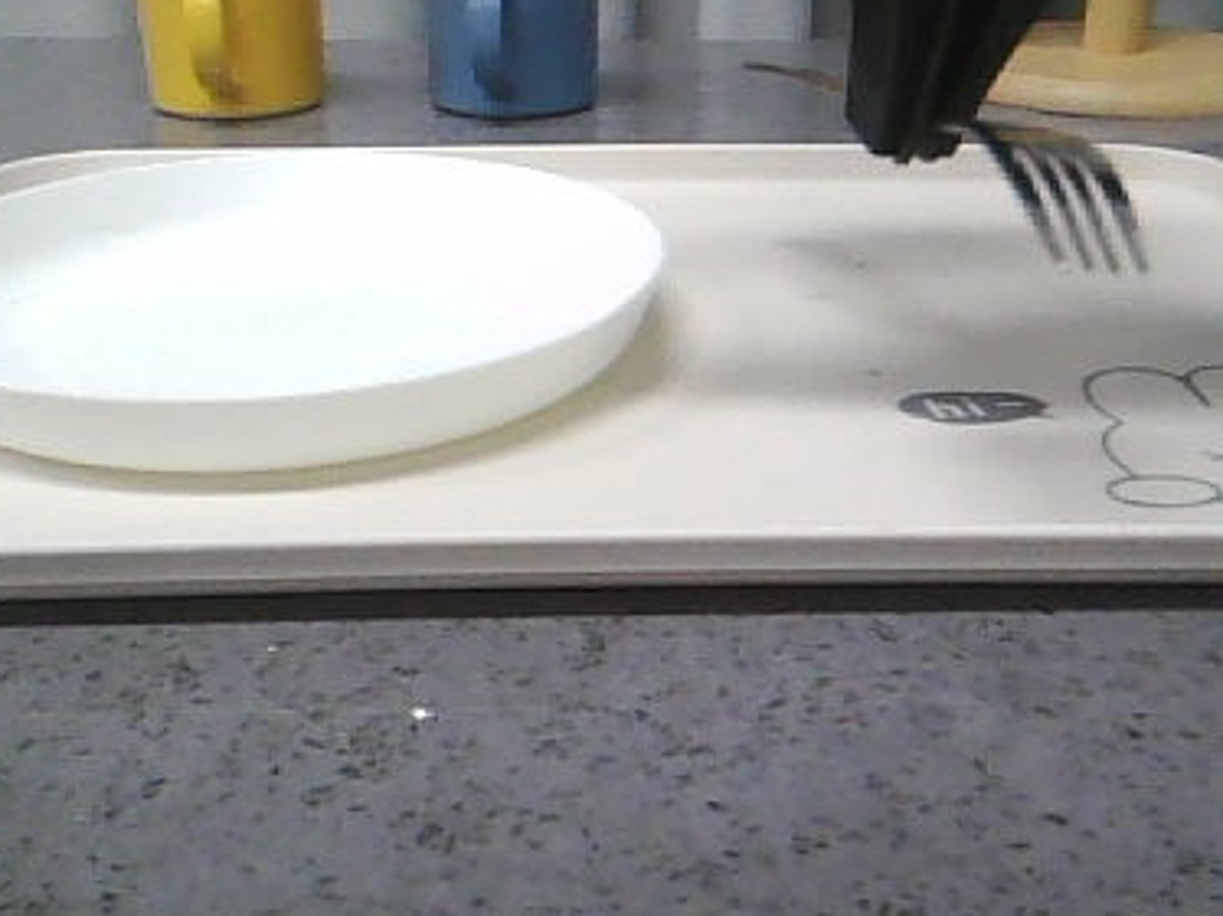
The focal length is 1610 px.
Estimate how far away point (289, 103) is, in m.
0.61
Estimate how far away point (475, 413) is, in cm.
31.9
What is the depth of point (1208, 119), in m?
0.62
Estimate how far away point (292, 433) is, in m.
0.30
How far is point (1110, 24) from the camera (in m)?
0.67
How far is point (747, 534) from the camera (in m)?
0.27
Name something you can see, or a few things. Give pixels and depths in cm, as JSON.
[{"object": "white round plate", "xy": [1, 309], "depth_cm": 40.5}, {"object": "yellow enamel mug", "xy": [227, 1], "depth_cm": 58.6}]
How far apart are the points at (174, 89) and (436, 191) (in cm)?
20.1
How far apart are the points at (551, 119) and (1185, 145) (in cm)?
24.5
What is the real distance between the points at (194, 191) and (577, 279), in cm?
11.5
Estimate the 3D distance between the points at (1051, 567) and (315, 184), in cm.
27.0
